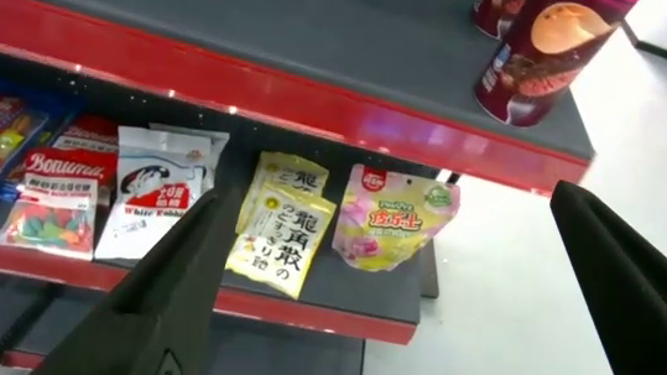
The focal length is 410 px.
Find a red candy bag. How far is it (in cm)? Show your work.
Location: (48, 225)
Opposite edges: (42, 250), (67, 151)
Span in the image = √((67 − 42)² + (250 − 151)²) = 102 px
Actual span ≈ 15.6 cm
Distance = focal length × actual span / span in the image = 410 × 15.6 / 102 = 62.7 cm
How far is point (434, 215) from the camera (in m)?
0.619
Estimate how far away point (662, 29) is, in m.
3.023
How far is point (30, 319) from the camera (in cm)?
88.4
